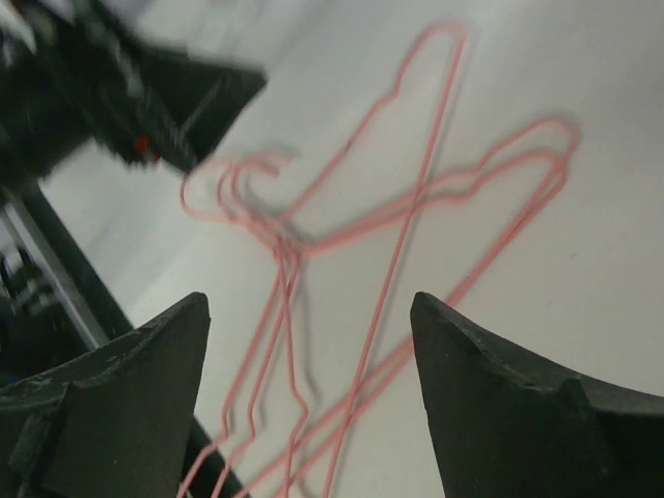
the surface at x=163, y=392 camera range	10 cm.
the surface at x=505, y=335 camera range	32 cm.
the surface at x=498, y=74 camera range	37 cm.
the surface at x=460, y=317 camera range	12 cm.
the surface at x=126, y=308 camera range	42 cm.
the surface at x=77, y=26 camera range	19 cm.
